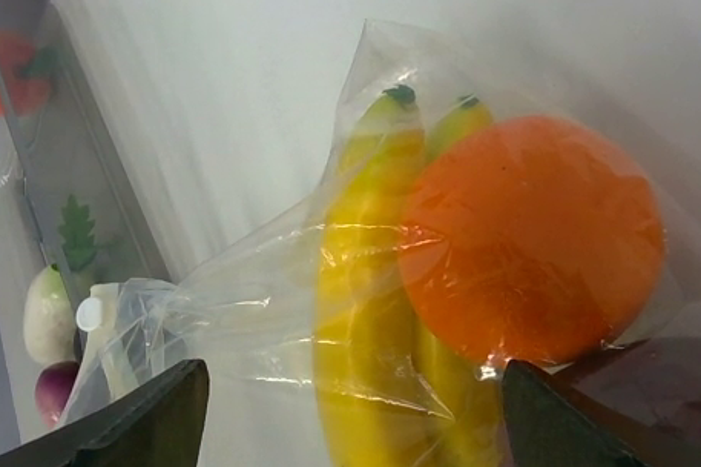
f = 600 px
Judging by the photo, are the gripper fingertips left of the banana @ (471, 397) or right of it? left
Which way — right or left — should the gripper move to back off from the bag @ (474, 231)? left
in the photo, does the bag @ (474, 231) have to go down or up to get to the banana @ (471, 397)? down
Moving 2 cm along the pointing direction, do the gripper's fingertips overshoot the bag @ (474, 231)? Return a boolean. false
